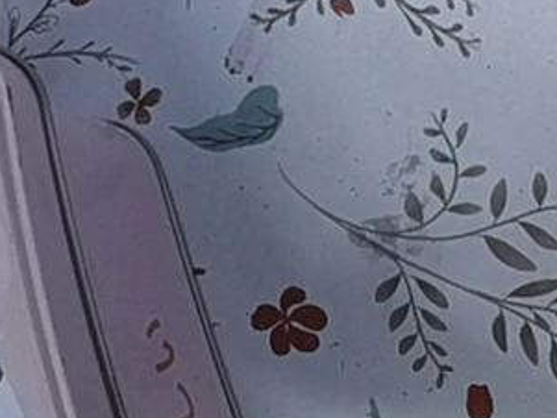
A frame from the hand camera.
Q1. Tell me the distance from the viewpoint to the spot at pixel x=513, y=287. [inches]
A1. roughly 5.3 inches

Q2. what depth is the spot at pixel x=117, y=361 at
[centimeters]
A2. roughly 10.6 centimeters

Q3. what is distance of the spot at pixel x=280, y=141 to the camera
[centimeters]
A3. roughly 14.9 centimeters

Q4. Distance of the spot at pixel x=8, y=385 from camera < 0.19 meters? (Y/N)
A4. Y

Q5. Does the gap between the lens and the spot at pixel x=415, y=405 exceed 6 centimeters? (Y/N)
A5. Y

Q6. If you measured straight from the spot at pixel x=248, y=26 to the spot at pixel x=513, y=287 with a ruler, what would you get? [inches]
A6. roughly 3.5 inches

